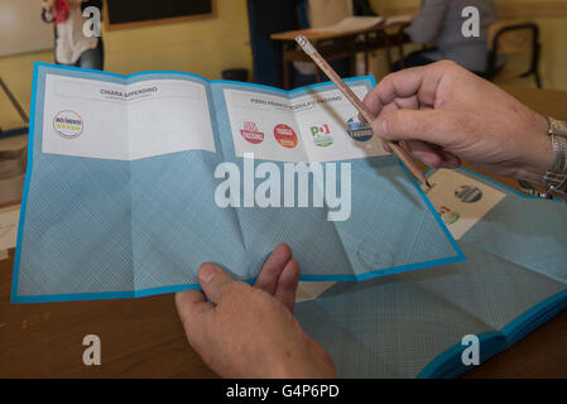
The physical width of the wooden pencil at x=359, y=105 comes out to 7 millimetres.
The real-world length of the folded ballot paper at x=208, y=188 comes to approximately 344 millimetres.
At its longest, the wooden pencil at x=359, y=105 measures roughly 181 millimetres.
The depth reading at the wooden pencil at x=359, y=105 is 566 millimetres.
